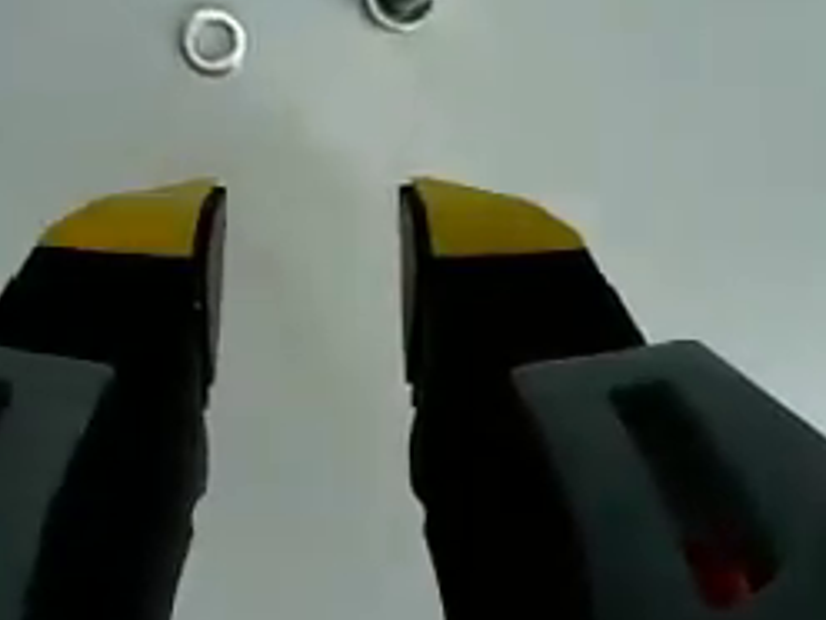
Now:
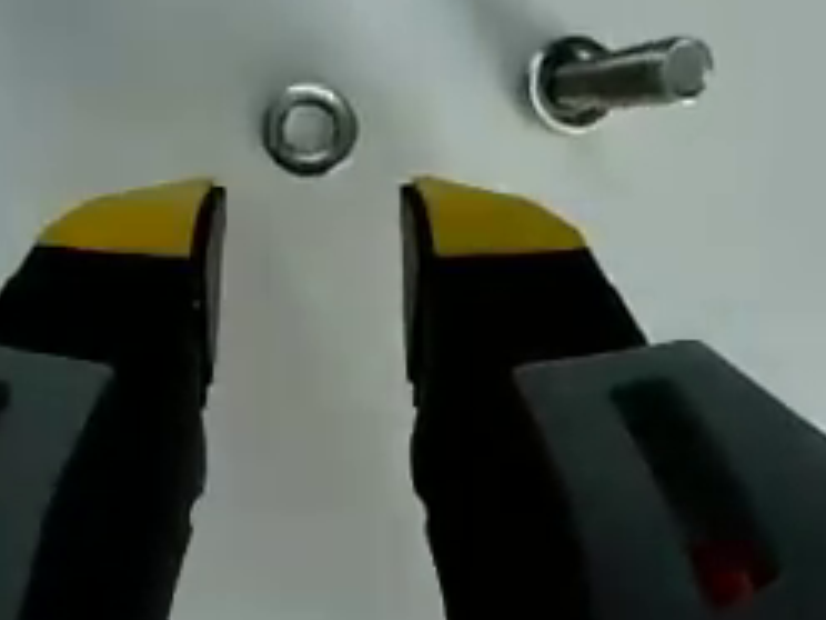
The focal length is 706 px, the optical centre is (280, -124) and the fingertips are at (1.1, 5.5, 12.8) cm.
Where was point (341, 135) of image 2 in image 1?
[237, 45]
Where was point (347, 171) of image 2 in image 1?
[243, 74]
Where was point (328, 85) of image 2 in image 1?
[225, 10]
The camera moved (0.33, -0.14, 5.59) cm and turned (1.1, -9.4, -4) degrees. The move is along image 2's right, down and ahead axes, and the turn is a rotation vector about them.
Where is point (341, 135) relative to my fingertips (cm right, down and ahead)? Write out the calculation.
Same point in image 1: (237, 45)
Lens distortion: too large to triangulate
Depth by eye ≈ 13.3 cm
Right of the camera ≈ 1.2 cm
Down from the camera ≈ 5.1 cm
From the fingertips = (right, down, depth) − fingertips = (1.2, 5.1, 13.3) − (1.1, 5.5, 12.8) = (0.1, -0.4, 0.5) cm
If I closed now, would that point be between the fingertips? maybe
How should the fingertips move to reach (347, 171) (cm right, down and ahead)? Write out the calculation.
Same point in image 1: (243, 74)
Lens distortion: too large to triangulate
Depth by eye ≈ 13.1 cm
Right of the camera ≈ 1.3 cm
Down from the camera ≈ 5.9 cm
From the fingertips = (right, down, depth) − fingertips = (1.3, 5.9, 13.1) − (1.1, 5.5, 12.8) = (0.2, 0.4, 0.3) cm
If I closed now, would that point be between the fingertips? yes
